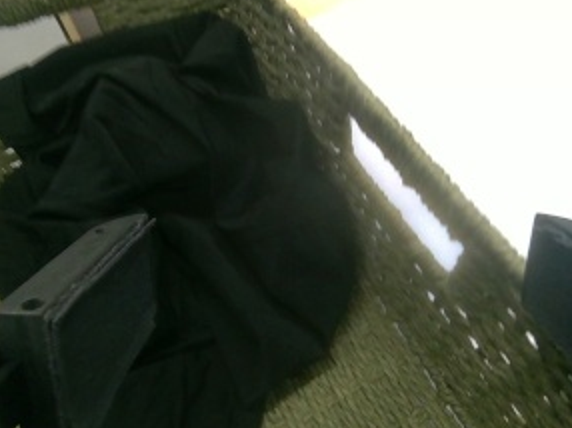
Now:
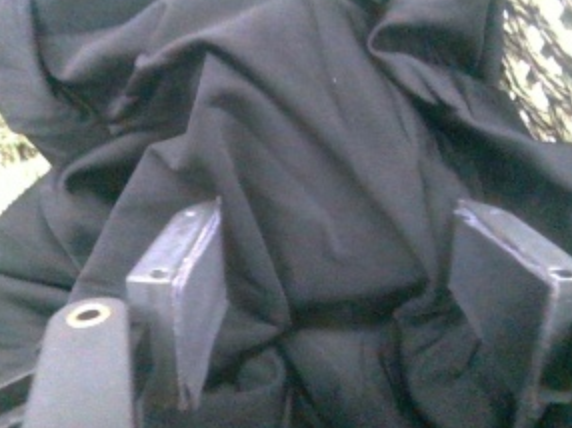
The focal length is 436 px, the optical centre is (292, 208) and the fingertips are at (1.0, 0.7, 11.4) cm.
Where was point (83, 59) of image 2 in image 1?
[47, 101]
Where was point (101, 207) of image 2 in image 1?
[53, 170]
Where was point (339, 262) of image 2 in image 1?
[167, 157]
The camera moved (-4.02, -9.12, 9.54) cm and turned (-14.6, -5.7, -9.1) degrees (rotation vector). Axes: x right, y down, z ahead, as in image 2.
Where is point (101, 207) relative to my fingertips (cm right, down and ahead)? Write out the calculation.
Match in image 1: (53, 170)
Lens distortion: small
With the camera's turn undone = (53, 170) rotated by (14.6, 5.7, 9.1) degrees = (111, 22)
Shift in y = 22 - 207 = -185 px
Pixels from centre = 22 - 208 = -186 px
Depth = (focal length * move down - pixels from centre * move ahead) / shift = (436 * (-9.12) - (-186) * 9.54) / (-185) = (-3976.32 - (-1774.44)) / (-185) = -2201.88 / (-185) = 11.9 cm
Right of the camera = (x - centre x) * depth / focal length = (101 - 292) * 11.9 / 436 = -5.2 cm
Down from the camera = (y - centre y) * depth / focal length = (207 - 208) * 11.9 / 436 = 0.0 cm
Offset = (right, down, depth) - fingertips = (-5.2, 0.0, 11.9) - (1.0, 0.7, 11.4) = (-6.2, -0.7, 0.5) cm
Between the fingers? no
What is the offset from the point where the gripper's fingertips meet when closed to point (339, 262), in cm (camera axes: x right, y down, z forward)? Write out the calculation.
Match in image 1: (167, 157)
Lens distortion: small
With the camera's turn undone = (167, 157) rotated by (14.6, 5.7, 9.1) degrees = (225, 24)
Shift in y = 24 - 262 = -238 px
Pixels from centre = 24 - 208 = -184 px
Depth = (focal length * move down - pixels from centre * move ahead) / shift = (436 * (-9.12) - (-184) * 9.54) / (-238) = (-3976.32 - (-1755.36)) / (-238) = -2220.96 / (-238) = 9.3 cm
Right of the camera = (x - centre x) * depth / focal length = (339 - 292) * 9.3 / 436 = 1.0 cm
Down from the camera = (y - centre y) * depth / focal length = (262 - 208) * 9.3 / 436 = 1.2 cm
Offset = (right, down, depth) - fingertips = (1.0, 1.2, 9.3) - (1.0, 0.7, 11.4) = (0.0, 0.5, -2.1) cm
Between the fingers? yes
